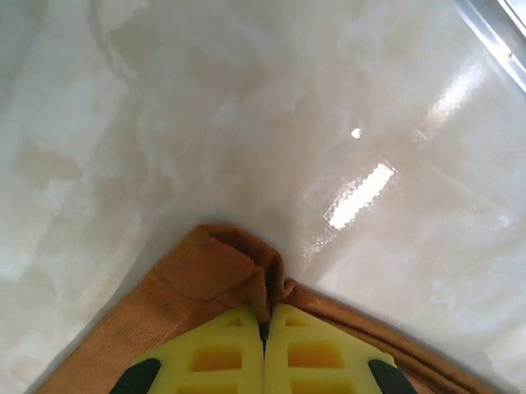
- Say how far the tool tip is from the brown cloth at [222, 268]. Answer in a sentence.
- The distance from the fingertips to the brown cloth is 2.2 centimeters.
